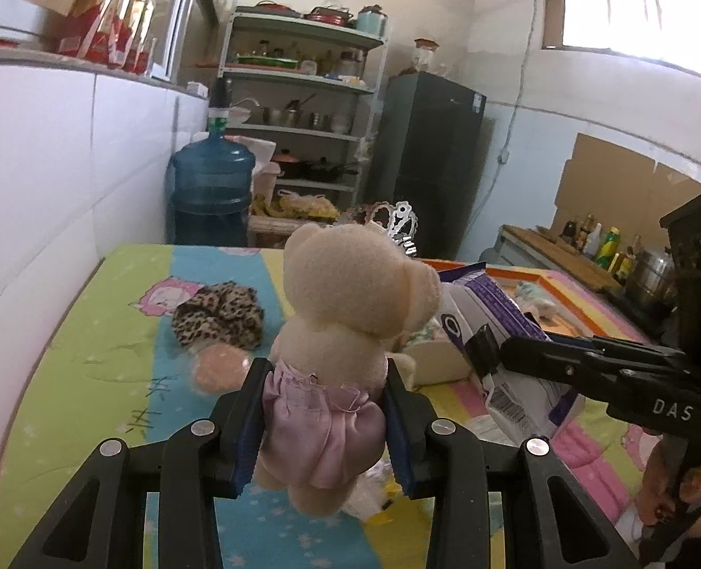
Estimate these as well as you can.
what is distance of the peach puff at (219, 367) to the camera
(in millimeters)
Measured from the camera, the peach puff at (219, 367) is 190 millimeters away.
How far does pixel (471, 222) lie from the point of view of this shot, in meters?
From the viewpoint of this photo, pixel (471, 222) is 2.351 meters away.
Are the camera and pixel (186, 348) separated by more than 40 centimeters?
nope
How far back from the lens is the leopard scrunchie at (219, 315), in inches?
The leopard scrunchie at (219, 315) sits 10.9 inches from the camera.
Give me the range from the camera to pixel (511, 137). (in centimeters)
The camera is separated from pixel (511, 137) by 188.1 centimeters.
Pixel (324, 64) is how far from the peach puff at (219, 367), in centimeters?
distance from the peach puff at (219, 367) to pixel (324, 64) is roughly 235.7 centimeters
